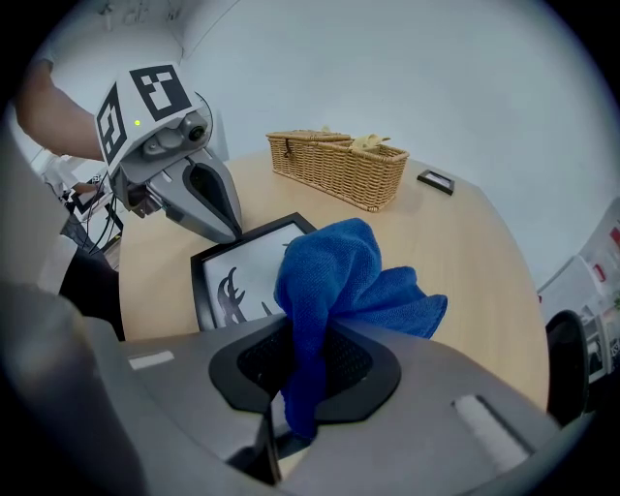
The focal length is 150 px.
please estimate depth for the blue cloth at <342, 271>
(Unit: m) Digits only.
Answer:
0.097
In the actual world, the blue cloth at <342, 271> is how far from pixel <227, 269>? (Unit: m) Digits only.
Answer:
0.119
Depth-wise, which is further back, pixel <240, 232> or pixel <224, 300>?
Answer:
pixel <240, 232>
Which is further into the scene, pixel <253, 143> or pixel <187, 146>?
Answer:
pixel <253, 143>
